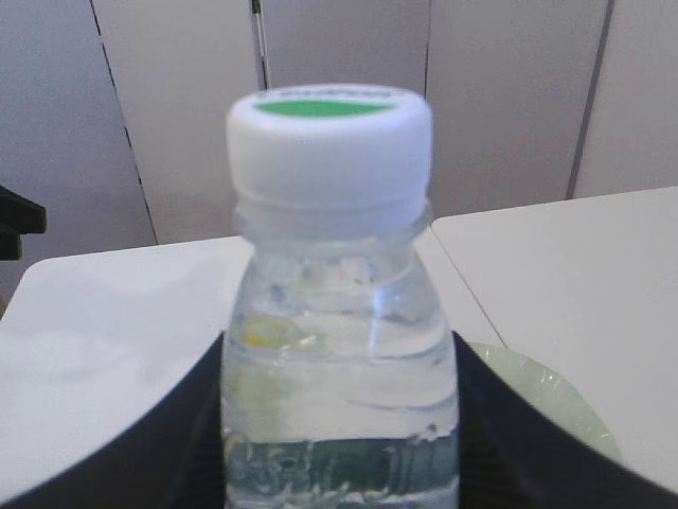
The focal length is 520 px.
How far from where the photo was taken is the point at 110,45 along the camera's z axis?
3.542 ft

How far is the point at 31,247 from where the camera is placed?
1.286 meters

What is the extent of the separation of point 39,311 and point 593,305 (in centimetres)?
72.5

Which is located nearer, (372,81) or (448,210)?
(372,81)

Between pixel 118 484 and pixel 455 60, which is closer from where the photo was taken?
pixel 118 484

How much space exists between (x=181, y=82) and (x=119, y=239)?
1.462 ft

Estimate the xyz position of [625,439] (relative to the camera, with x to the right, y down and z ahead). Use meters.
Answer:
(0.276, 0.198, 0.507)

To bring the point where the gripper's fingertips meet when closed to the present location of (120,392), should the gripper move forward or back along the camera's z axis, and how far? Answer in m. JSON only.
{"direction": "forward", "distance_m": 0.453}

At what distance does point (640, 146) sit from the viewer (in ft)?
3.953

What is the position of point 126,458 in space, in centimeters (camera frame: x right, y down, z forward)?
(-2.9, 3.0, 7.0)

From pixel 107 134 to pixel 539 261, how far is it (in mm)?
958

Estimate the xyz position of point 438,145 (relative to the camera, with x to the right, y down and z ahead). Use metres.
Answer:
(0.249, -0.228, 1.328)

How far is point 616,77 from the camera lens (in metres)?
1.230

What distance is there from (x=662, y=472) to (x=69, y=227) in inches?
50.09

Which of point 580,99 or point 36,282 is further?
point 580,99

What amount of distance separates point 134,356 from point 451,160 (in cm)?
97.1

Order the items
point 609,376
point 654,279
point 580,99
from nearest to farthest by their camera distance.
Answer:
1. point 609,376
2. point 654,279
3. point 580,99

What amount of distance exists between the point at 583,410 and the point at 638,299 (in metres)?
0.265

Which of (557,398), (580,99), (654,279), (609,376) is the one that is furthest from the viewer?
(580,99)

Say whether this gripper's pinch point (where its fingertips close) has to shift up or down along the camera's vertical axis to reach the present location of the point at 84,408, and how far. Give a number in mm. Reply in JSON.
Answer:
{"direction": "down", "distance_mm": 159}

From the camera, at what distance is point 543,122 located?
1339 mm

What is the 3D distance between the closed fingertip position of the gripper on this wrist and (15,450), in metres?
0.543

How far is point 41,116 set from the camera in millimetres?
1137

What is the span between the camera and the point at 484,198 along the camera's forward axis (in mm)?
1434

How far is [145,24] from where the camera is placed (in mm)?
1067

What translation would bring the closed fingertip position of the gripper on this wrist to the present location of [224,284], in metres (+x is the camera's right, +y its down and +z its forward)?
(-0.162, 0.044, 0.608)

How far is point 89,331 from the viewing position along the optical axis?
2.167 ft
